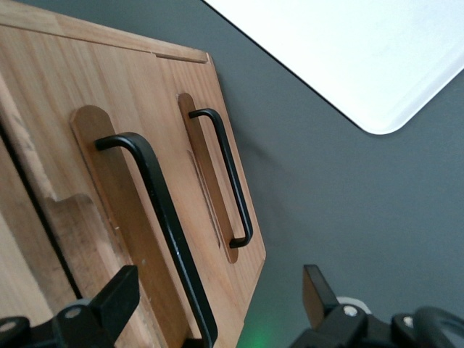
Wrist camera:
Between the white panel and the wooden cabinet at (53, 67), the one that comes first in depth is the wooden cabinet.
